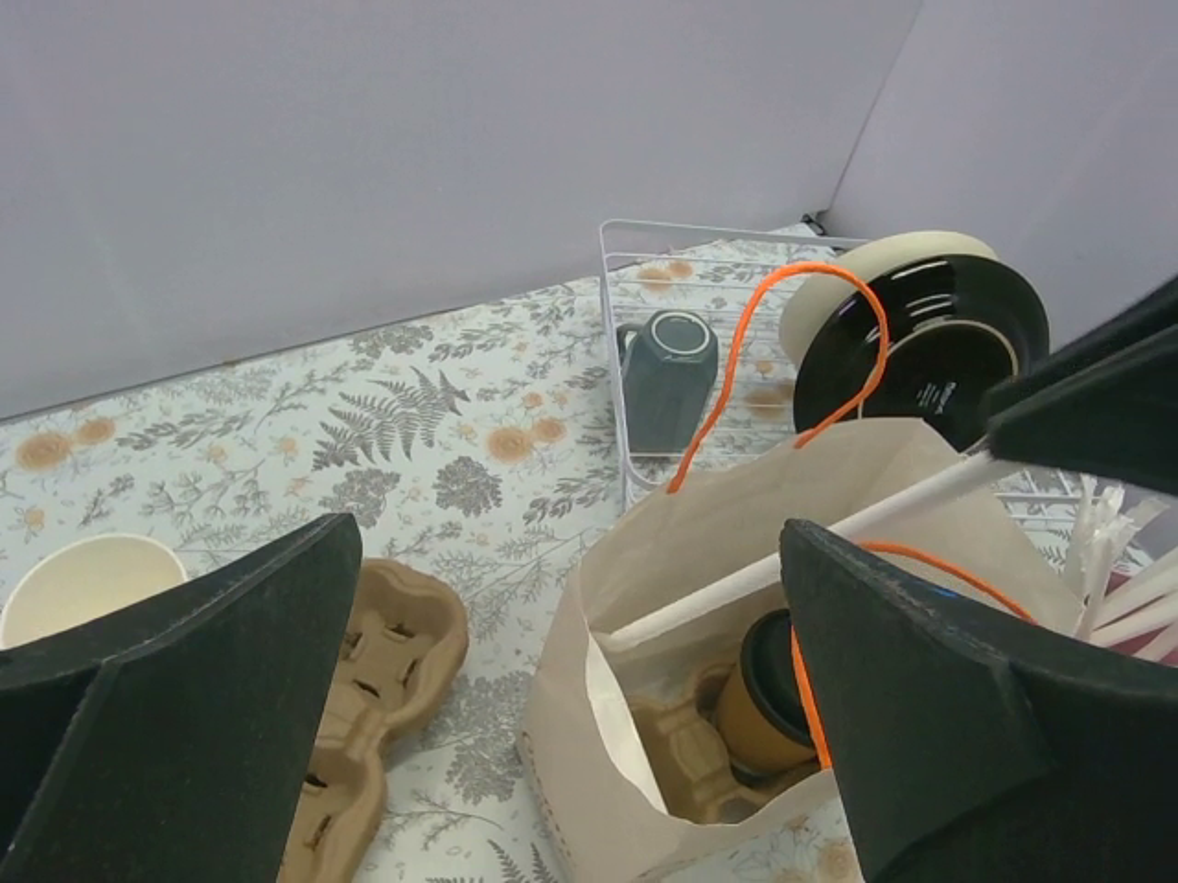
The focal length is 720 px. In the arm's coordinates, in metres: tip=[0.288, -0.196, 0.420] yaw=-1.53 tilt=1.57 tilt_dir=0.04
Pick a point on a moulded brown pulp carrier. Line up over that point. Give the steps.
Moulded brown pulp carrier: pixel (402, 652)
Spot straight below the gripper: (478, 874)
Offset right in the image: about -0.067 m
Offset up in the image: about 0.130 m
Image right, in the arm's axes = (cos(yaw), sin(yaw)) = (cos(-1.53), sin(-1.53)) = (0.041, -0.999)
Image up, in the arm's axes = (-sin(yaw), cos(yaw)) = (0.999, 0.041)
Move = offset right * image right + offset up * image up = -0.067 * (0.041, -0.999) + 0.130 * (0.999, 0.041) = (0.127, 0.072) m
Goal = tip + move = (0.288, -0.196) + (0.127, 0.072) = (0.415, -0.124) m
Length of the move = sqrt(0.127^2 + 0.072^2) = 0.146 m
Lined up to begin with (within 0.02 m)? 0.146 >= 0.02, so no
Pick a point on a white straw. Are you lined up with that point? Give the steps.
White straw: pixel (980, 470)
Spot straight below the gripper: (478, 874)
Offset right in the image: about 0.128 m
Offset up in the image: about 0.053 m
Image right, in the arm's axes = (cos(yaw), sin(yaw)) = (cos(-1.53), sin(-1.53)) = (0.041, -0.999)
Image up, in the arm's axes = (-sin(yaw), cos(yaw)) = (0.999, 0.041)
Move = offset right * image right + offset up * image up = 0.128 * (0.041, -0.999) + 0.053 * (0.999, 0.041) = (0.058, -0.126) m
Goal = tip + move = (0.288, -0.196) + (0.058, -0.126) = (0.346, -0.322) m
Length of the move = sqrt(0.058^2 + (-0.126)^2) = 0.139 m
Lined up (within 0.02 m)? 0.139 >= 0.02, so no
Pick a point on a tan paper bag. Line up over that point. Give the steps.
Tan paper bag: pixel (681, 541)
Spot straight below the gripper: (478, 874)
Offset right in the image: about 0.085 m
Offset up in the image: about 0.123 m
Image right, in the arm's axes = (cos(yaw), sin(yaw)) = (cos(-1.53), sin(-1.53)) = (0.041, -0.999)
Image up, in the arm's axes = (-sin(yaw), cos(yaw)) = (0.999, 0.041)
Move = offset right * image right + offset up * image up = 0.085 * (0.041, -0.999) + 0.123 * (0.999, 0.041) = (0.126, -0.080) m
Goal = tip + move = (0.288, -0.196) + (0.126, -0.080) = (0.414, -0.276) m
Length of the move = sqrt(0.126^2 + (-0.080)^2) = 0.149 m
Lined up to begin with (within 0.02 m)? 0.149 >= 0.02, so no
